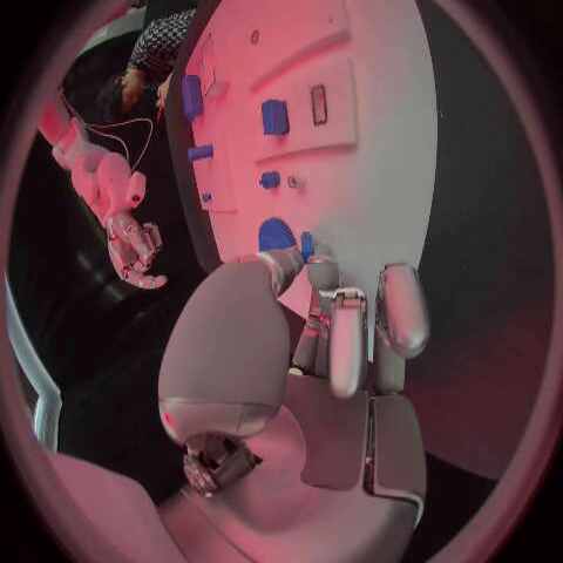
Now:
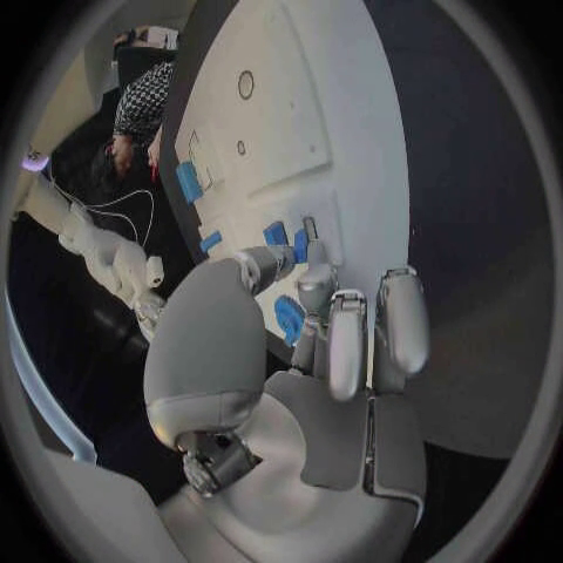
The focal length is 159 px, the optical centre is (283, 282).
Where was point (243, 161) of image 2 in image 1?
[254, 51]
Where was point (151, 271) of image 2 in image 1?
[133, 187]
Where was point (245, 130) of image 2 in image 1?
[263, 22]
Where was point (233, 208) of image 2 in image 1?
[233, 111]
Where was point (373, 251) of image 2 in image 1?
[394, 127]
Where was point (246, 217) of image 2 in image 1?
[245, 116]
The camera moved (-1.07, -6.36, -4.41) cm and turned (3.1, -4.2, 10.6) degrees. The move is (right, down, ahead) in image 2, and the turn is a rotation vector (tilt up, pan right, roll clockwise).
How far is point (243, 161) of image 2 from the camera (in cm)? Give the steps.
Same point in image 1: (254, 51)
Lens distortion: too large to triangulate
Estimated depth ≈ 14.2 cm
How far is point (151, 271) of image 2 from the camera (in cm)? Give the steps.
Same point in image 1: (133, 187)
Lens distortion: too large to triangulate
Estimated depth ≈ 27.6 cm
